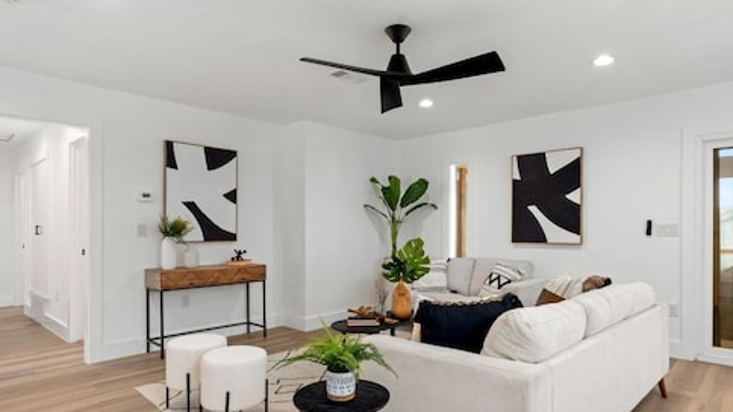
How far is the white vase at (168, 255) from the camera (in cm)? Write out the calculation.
Edge pixels: (168, 237), (166, 269)
Physical span ≈ 31.0 cm
Span in pixels = sqrt((168 - 166)^2 + (269 - 237)^2) = 32 px
Focal length ≈ 460 px
Distance from the camera = focal length * physical span / span in pixels = 460 * 31.0 / 32 = 445.6 cm
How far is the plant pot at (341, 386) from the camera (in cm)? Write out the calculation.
Edge pixels: (325, 386), (356, 386)
Physical span ≈ 12.6 cm
Span in pixels = 356 - 325 = 31 px
Distance from the camera = focal length * physical span / span in pixels = 460 * 12.6 / 31 = 187.0 cm
